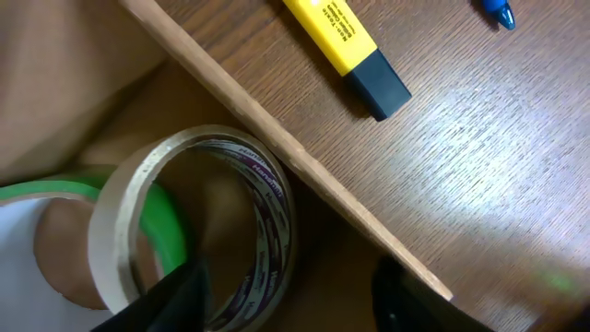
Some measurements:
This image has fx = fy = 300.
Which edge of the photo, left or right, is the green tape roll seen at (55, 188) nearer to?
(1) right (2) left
2
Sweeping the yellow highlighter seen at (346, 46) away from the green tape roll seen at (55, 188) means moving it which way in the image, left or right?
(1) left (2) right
2
